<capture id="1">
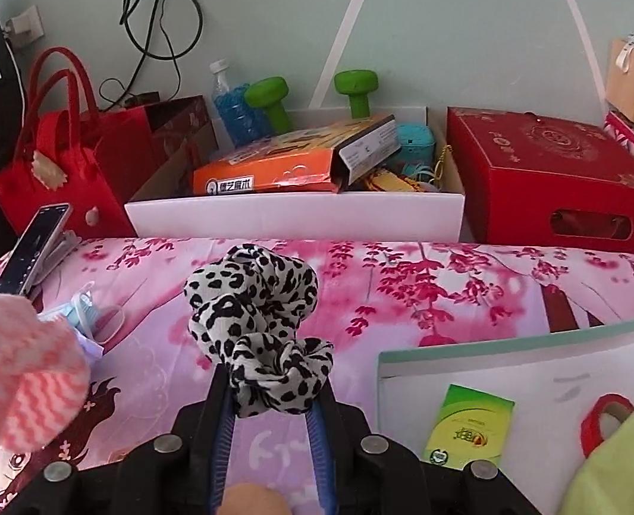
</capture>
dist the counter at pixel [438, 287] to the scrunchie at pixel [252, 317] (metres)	0.228
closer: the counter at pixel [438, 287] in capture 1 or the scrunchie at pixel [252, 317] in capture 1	scrunchie
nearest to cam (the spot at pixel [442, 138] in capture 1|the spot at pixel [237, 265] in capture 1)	spot at pixel [237, 265] in capture 1
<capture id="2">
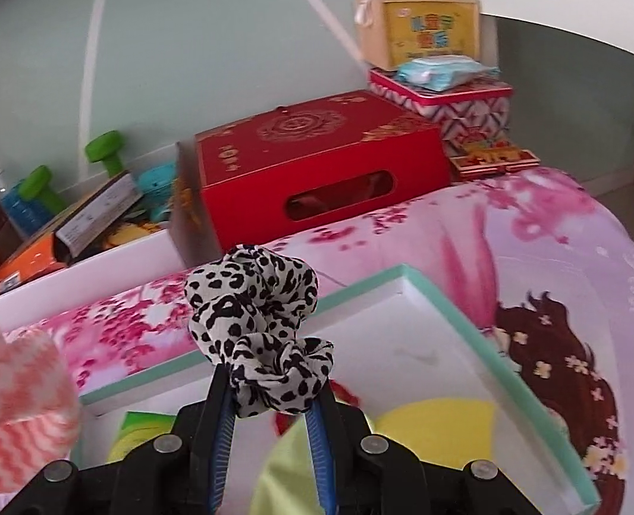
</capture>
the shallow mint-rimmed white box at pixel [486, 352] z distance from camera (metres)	0.222
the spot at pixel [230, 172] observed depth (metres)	0.448
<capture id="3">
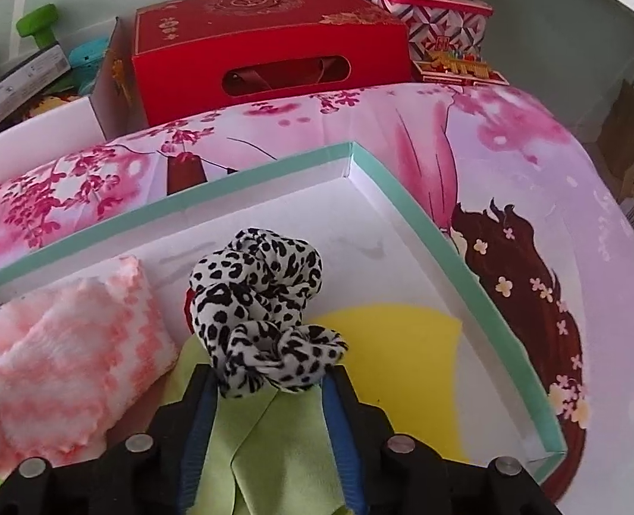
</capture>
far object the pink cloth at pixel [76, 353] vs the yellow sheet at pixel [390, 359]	yellow sheet
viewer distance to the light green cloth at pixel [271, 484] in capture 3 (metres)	0.124
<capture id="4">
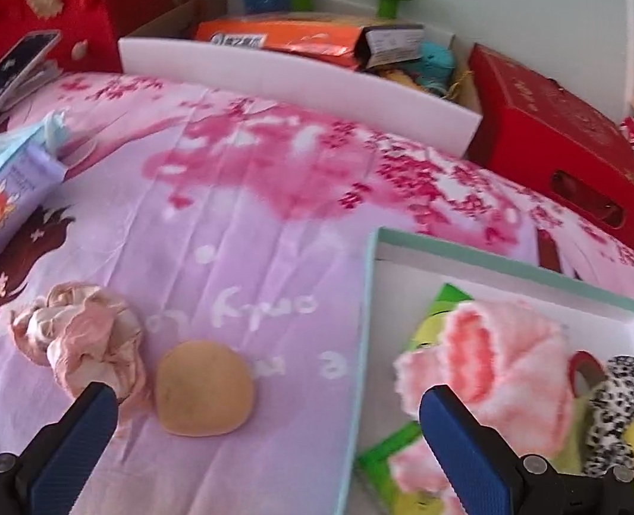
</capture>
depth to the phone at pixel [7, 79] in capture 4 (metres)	0.267
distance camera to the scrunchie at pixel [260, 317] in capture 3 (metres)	0.134
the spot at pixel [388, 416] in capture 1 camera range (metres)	0.228
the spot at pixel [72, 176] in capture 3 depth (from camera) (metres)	0.263
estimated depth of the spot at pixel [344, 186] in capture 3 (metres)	0.258
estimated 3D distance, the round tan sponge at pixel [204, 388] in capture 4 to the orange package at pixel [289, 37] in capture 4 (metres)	0.345
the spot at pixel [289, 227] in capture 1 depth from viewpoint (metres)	0.409
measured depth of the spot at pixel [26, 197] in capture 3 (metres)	0.247
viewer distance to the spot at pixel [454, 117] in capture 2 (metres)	0.530
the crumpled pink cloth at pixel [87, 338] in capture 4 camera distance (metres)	0.140
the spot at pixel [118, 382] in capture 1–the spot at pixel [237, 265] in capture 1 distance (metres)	0.202
